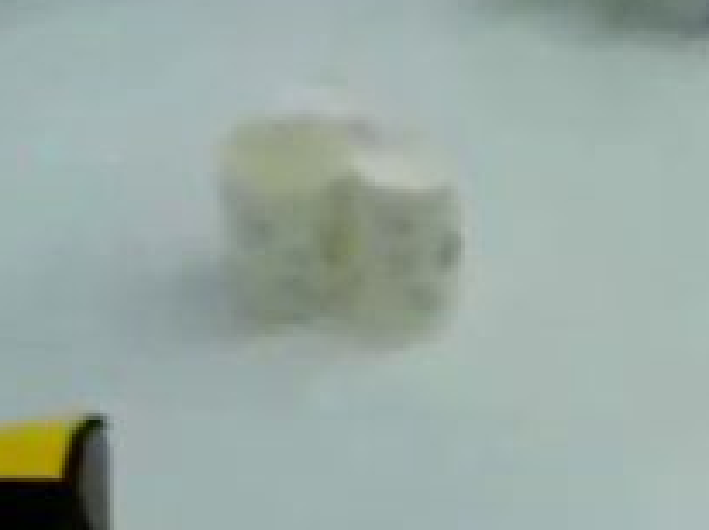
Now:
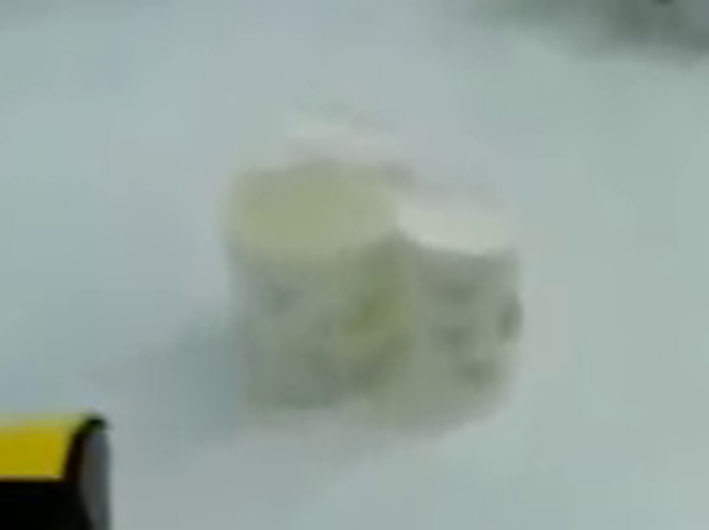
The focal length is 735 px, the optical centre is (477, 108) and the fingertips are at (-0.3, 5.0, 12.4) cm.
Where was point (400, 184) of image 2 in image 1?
[363, 136]
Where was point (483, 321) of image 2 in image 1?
[424, 250]
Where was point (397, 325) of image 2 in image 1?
[355, 254]
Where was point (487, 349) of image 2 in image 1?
[428, 275]
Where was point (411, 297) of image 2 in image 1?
[364, 228]
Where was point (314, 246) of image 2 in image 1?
[287, 184]
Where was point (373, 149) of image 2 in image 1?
[349, 109]
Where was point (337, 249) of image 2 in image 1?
[304, 187]
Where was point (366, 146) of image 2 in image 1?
[344, 106]
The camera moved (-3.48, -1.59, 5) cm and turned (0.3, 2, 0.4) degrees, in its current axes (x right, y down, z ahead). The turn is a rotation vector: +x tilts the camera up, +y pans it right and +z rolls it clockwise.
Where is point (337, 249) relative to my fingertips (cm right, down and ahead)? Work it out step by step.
Match in image 1: (304, 187)
Lens distortion: small
Without the rotation = (304, 187) rotated by (-0.3, -2, -0.4) degrees = (277, 193)
Shift in x = 277 − 337 = -60 px
Pixels from centre = 277 − 477 = -200 px
Depth = (focal length × move right − pixels from centre × move ahead) / shift = (735 × (-3.48) − (-200) × 5) / (-60) = (-2557.8 − (-1000)) / (-60) = -1557.8 / (-60) = 26.0 cm
Right of the camera ≈ -5.1 cm
Down from the camera ≈ 5.1 cm
Offset = (right, down, depth) − fingertips = (-5.1, 5.1, 26.0) − (-0.3, 5.0, 12.4) = (-4.8, 0.1, 13.6) cm
If I closed now, would that point be between the fingertips? no
